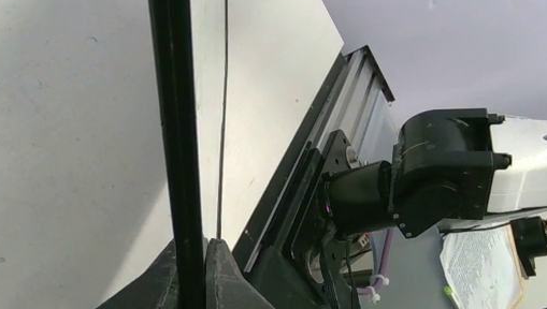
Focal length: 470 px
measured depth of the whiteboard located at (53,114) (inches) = 9.5
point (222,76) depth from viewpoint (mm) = 384
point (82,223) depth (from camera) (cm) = 23.5
